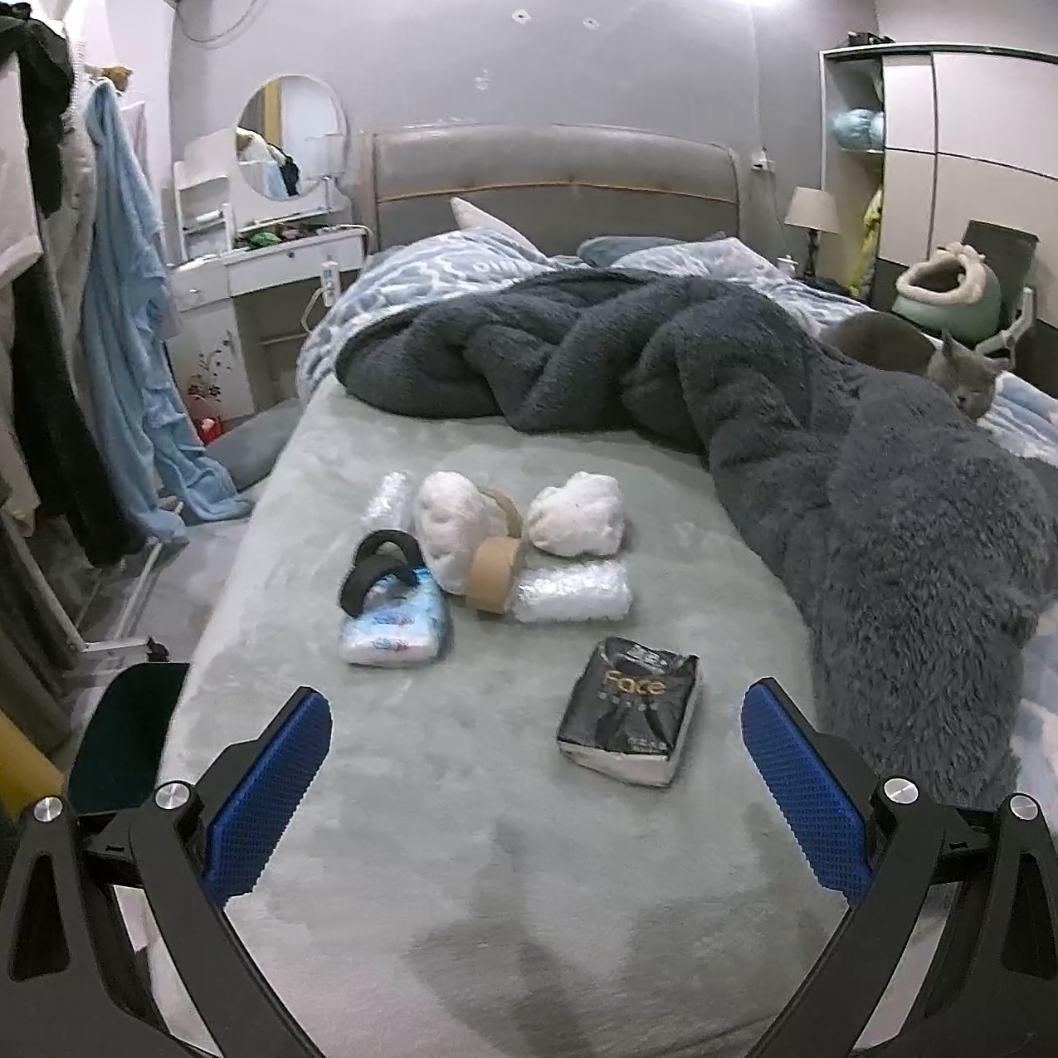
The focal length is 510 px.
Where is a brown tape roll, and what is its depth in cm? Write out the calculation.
Pixel: (495, 565)
Edges: (481, 611), (505, 538)
Size in pixels = √((505 − 481)² + (611 − 538)²) = 77 px
Physical size ≈ 4.4 cm
Depth = focal length × physical size / size in pixels = 510 × 4.4 / 77 = 29.1 cm
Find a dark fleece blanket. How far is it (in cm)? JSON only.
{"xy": [919, 550], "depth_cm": 15.1}
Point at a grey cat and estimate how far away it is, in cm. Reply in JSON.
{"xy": [878, 340], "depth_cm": 60.2}
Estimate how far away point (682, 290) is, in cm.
44.0
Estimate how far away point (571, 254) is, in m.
1.699
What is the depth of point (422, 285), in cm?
79.7
